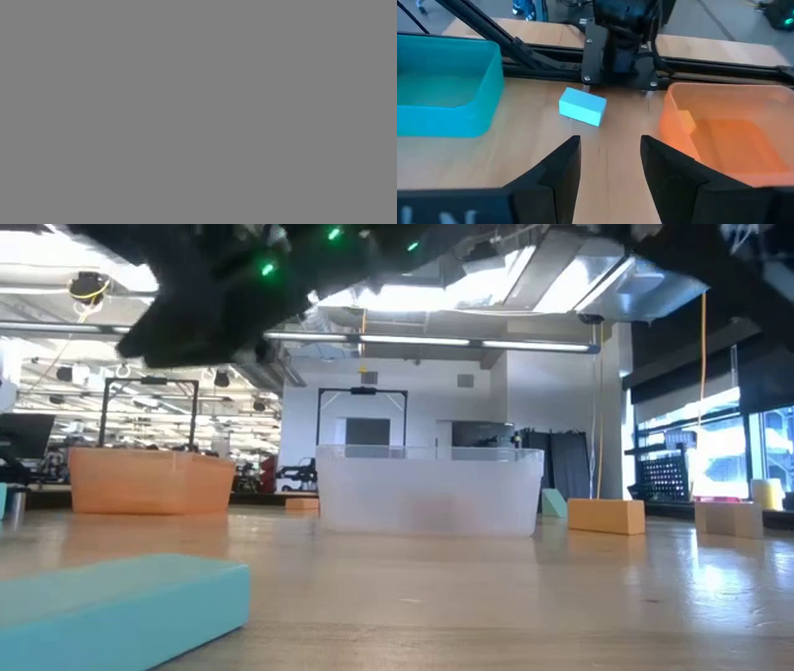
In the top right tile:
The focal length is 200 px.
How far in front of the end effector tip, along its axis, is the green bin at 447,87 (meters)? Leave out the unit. 0.207
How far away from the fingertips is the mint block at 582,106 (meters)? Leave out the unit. 0.176
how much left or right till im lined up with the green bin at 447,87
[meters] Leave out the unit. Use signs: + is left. 0.246
